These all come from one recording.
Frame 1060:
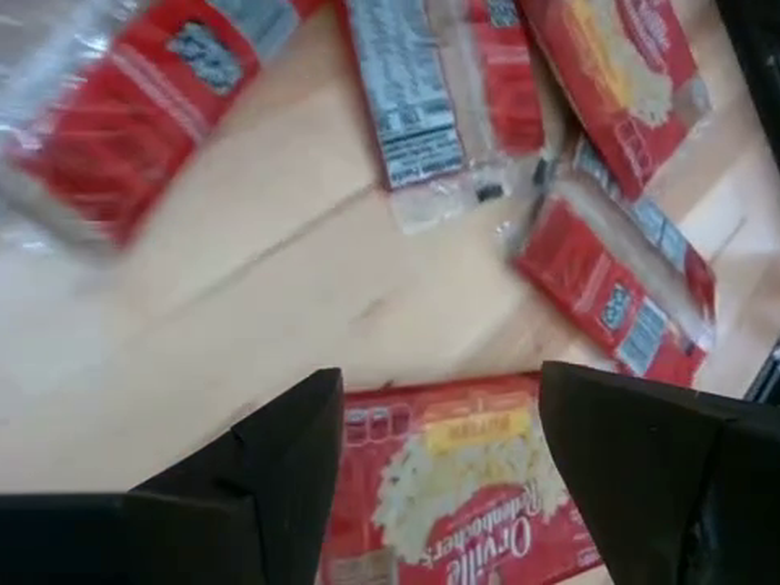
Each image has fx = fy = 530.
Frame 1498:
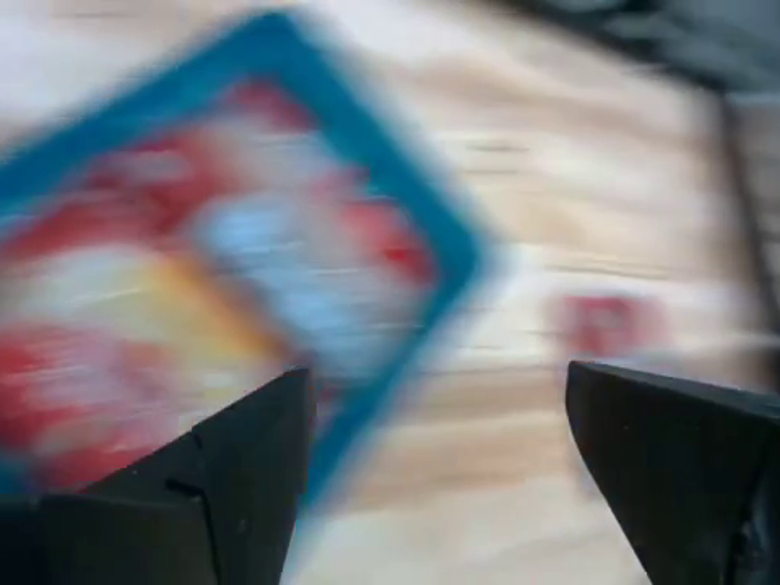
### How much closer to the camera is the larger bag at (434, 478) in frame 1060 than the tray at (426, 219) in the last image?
0.079 m

